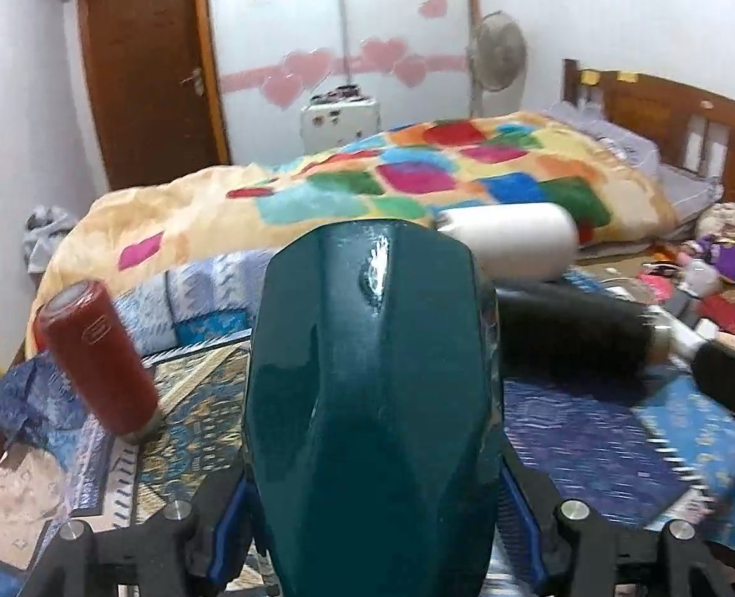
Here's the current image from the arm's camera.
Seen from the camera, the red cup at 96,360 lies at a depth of 0.21 metres.
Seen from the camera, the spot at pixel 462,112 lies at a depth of 2.13 metres.
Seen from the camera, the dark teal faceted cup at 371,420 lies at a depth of 0.07 metres.
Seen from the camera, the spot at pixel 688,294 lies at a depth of 0.53 metres.
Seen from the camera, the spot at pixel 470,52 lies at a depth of 1.46 metres.
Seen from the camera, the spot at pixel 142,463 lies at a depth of 0.24 metres.
